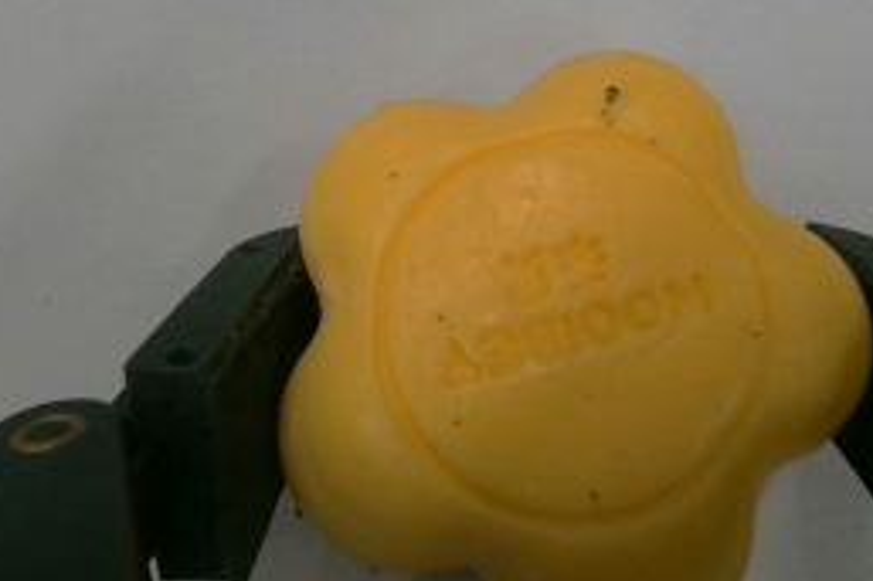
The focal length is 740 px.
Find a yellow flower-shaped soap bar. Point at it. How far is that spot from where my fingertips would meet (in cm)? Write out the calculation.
Where the fingertips would meet: at (542, 280), depth ≈ 11.4 cm
Yellow flower-shaped soap bar: at (592, 344), depth ≈ 6.3 cm
Ahead = object depth − fingertip depth = 6.3 − 11.4 = -5.1 cm
Right of the fingertips ≈ 0.0 cm
Down from the fingertips ≈ 0.2 cm
Straight-line distance = √(ahead² + right² + down²) = √((-5.1)² + 0.0² + 0.2²) = 5.1 cm
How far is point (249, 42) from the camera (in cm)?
11.8
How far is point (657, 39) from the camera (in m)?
0.118
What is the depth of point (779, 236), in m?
0.070
